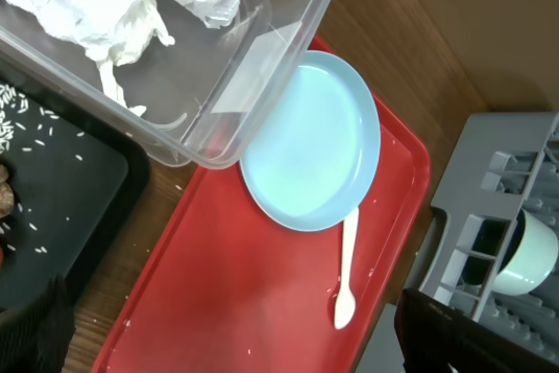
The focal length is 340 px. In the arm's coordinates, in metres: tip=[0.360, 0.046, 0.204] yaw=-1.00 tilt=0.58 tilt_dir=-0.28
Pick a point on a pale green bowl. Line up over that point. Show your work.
Pale green bowl: at (524, 253)
Going straight down, the gripper lands at: (120, 204)
Offset right in the picture ~ 0.419 m
Offset up in the picture ~ -0.061 m
Picture right, in the arm's axes = (cos(yaw), sin(yaw)) = (cos(-1.00), sin(-1.00)) = (0.540, -0.841)
Picture up, in the arm's axes = (-sin(yaw), cos(yaw)) = (0.841, 0.540)
Move = offset right * picture right + offset up * picture up = 0.419 * (0.540, -0.841) + (-0.061) * (0.841, 0.540) = (0.175, -0.385) m
New position = tip + move = (0.360, 0.046) + (0.175, -0.385) = (0.535, -0.339) m
Distance to move = sqrt(0.175**2 + (-0.385)**2) = 0.423 m
Lined up before the move (within 0.02 m)? 0.423 >= 0.02, so no
